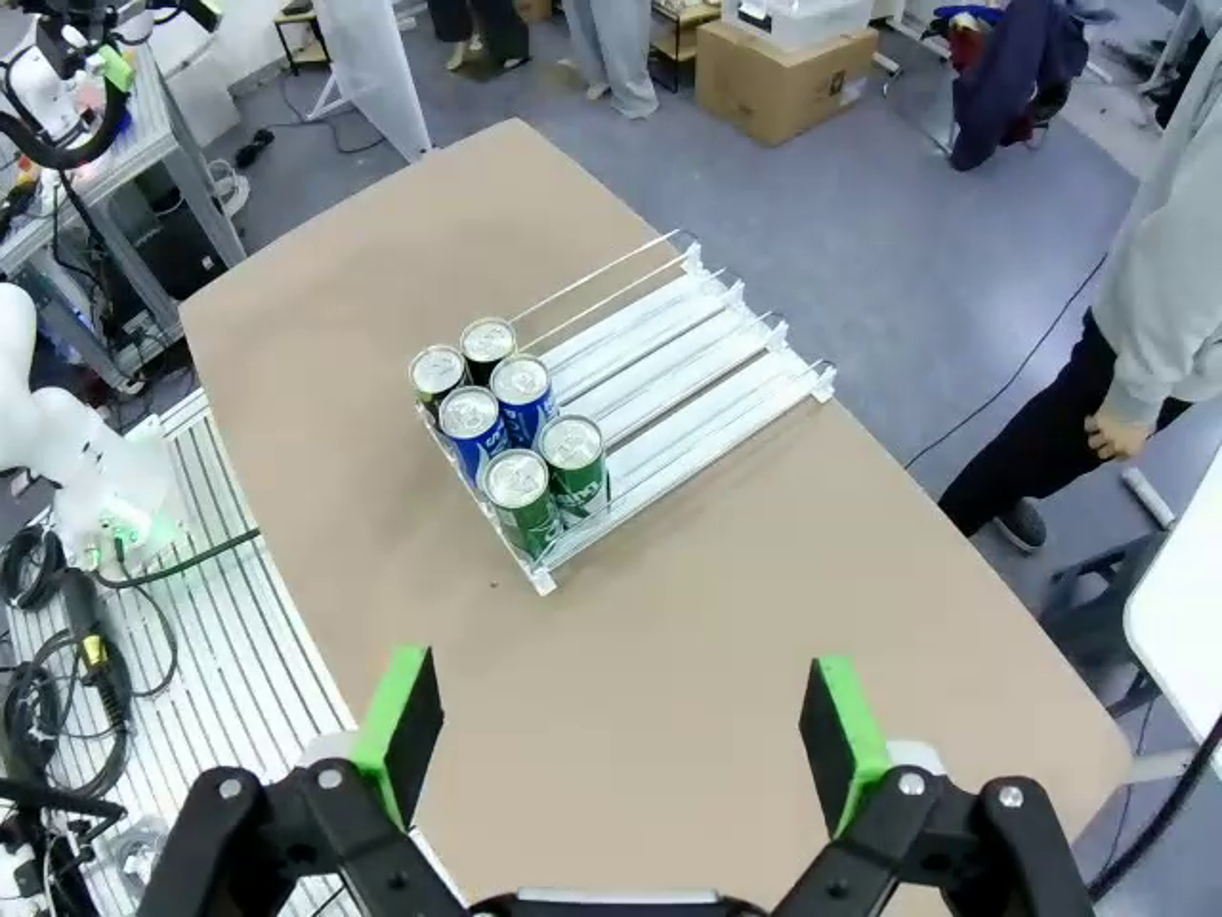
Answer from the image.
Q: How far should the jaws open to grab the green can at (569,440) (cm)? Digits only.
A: 4.5
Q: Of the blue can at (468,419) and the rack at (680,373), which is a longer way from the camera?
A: rack
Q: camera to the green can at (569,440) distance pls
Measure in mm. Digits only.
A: 553
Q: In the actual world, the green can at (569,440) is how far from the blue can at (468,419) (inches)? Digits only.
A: 3.5
